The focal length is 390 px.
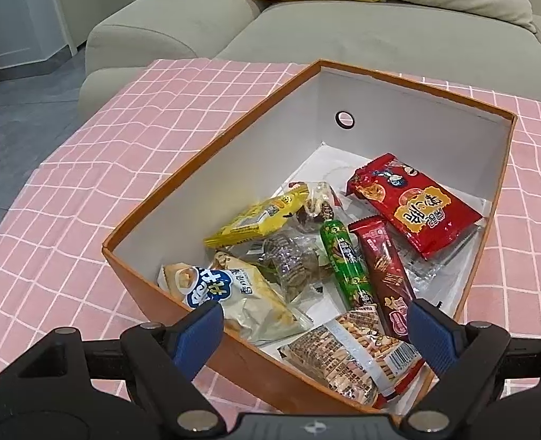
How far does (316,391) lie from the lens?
0.181 metres

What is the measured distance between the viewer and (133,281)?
24.2 centimetres

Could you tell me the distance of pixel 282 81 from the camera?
60.0 centimetres

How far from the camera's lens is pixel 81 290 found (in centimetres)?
36.0

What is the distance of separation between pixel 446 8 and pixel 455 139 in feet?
2.149

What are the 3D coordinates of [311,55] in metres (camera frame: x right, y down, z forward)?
(0.069, -0.303, 0.677)

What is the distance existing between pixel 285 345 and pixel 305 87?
0.253 meters

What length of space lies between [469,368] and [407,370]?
183 millimetres

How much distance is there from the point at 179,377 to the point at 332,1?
0.986 m

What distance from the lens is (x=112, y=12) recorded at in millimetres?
2328

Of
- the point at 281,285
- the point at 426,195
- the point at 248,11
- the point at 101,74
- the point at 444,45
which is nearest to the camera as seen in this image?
the point at 281,285

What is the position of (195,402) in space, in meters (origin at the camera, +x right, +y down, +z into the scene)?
(-0.015, 0.034, 0.068)

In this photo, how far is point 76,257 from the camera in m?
0.388

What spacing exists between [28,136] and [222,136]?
60.86 inches

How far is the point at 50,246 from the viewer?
404mm

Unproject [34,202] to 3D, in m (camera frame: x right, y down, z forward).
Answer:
(-0.322, -0.023, 0.465)

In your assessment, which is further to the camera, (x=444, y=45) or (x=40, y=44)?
(x=40, y=44)

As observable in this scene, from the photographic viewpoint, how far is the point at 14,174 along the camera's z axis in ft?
4.166

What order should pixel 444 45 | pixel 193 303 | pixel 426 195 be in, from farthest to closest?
pixel 444 45 > pixel 426 195 > pixel 193 303

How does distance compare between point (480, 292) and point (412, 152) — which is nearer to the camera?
point (480, 292)

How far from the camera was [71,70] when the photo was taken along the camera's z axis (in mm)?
1857

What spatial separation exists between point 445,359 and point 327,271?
227 mm
